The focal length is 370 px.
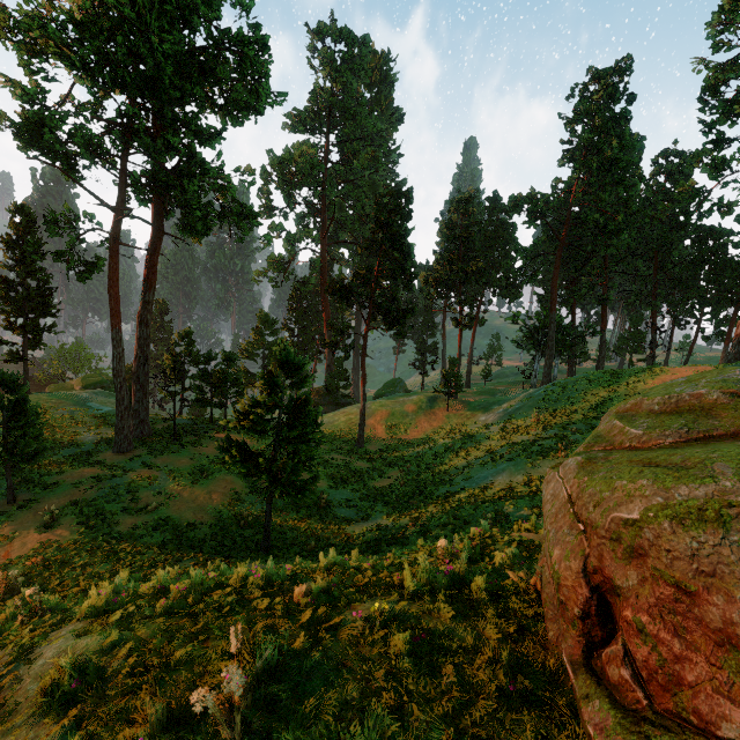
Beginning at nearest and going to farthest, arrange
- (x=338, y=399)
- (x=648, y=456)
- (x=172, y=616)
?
(x=648, y=456)
(x=172, y=616)
(x=338, y=399)

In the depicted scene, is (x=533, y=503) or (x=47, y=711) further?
(x=533, y=503)

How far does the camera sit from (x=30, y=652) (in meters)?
4.77

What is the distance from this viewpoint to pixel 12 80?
18.7m

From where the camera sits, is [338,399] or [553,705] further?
[338,399]

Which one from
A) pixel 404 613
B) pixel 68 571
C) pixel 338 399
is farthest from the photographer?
pixel 338 399

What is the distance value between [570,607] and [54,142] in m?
29.7

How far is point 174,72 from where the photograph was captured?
21672 millimetres

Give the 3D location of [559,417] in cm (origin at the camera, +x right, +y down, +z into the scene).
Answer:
(1419, 360, 2777)

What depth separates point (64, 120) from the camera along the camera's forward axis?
20.2 m

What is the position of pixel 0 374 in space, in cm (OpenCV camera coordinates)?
(-1555, 17, 1557)

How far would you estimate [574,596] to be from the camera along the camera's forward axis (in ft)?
9.29

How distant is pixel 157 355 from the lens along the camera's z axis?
7200 centimetres

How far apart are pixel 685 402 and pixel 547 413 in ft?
91.4

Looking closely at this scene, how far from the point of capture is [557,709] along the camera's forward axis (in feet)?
9.75

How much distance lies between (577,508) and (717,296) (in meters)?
66.9

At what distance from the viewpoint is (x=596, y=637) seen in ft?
8.85

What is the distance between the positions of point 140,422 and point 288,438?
56.7ft

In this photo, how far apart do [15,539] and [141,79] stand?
2238 centimetres

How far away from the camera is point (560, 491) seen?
373cm

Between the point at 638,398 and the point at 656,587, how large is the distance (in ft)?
11.2

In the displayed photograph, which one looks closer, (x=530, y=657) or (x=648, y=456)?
(x=648, y=456)

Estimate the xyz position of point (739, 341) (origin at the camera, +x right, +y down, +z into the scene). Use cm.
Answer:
(3460, -265, 3466)
